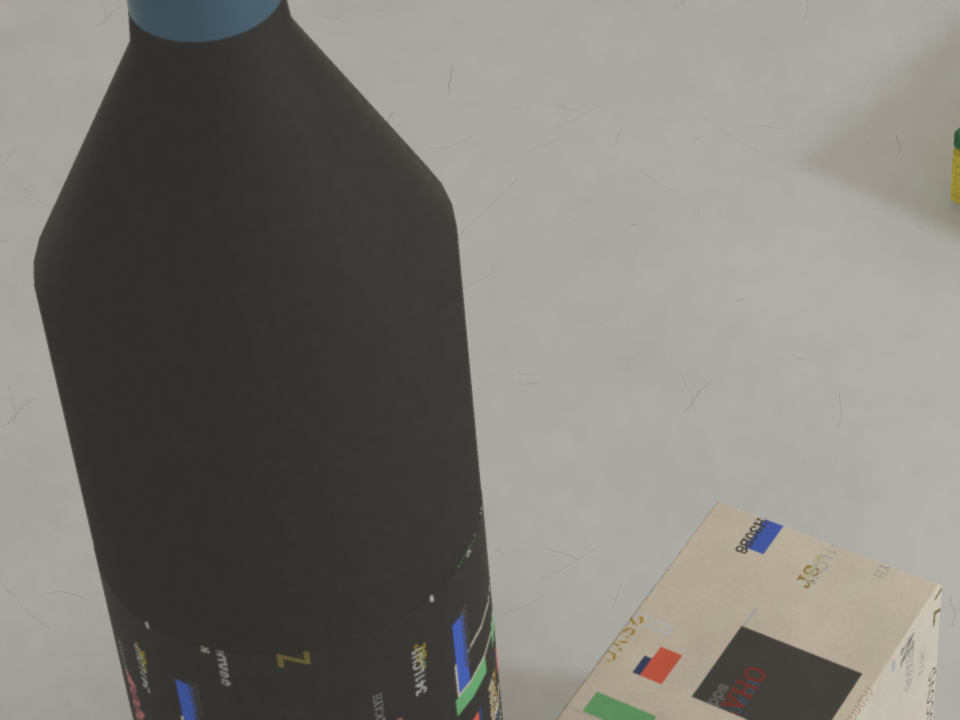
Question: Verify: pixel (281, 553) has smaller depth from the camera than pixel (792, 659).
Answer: yes

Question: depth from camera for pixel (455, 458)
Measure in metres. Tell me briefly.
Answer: Maybe 0.595 meters.

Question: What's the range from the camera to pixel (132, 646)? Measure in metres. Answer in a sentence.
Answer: Pixel (132, 646) sits about 0.622 meters away.

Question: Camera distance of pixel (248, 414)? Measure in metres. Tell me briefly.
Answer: Close to 0.550 meters.

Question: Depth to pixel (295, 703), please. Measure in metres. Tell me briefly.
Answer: Looks like 0.608 meters.

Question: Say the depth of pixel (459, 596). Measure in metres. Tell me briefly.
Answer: Maybe 0.619 meters.

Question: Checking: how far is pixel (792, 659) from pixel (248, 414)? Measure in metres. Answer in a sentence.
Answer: I'd say 0.197 meters.

